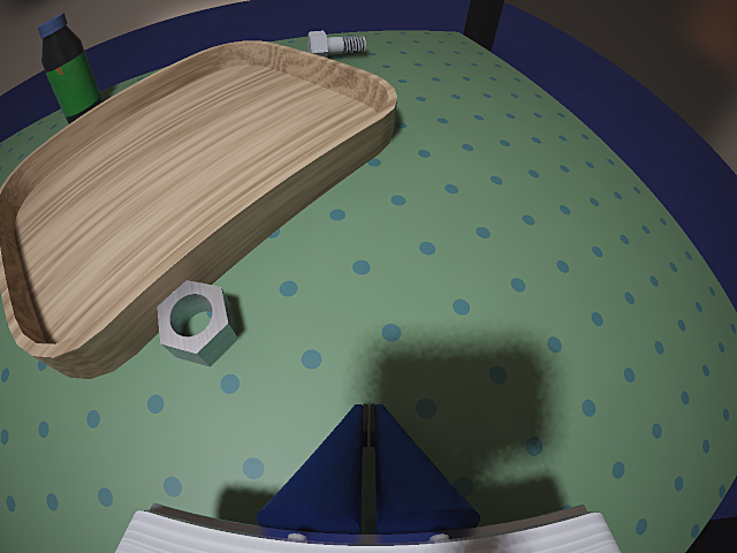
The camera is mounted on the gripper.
### How far does the bottle seen at x=68, y=69 lie from the point of view of this shot? Tell me briefly.
Looks like 19.9cm.

### hey which is further back, the tray seen at x=172, y=188 or the nut seen at x=184, y=310
Tell me briefly.
That's the tray.

### i need the depth for the spot at pixel x=61, y=81
Tell me briefly.
About 20.1cm from the camera.

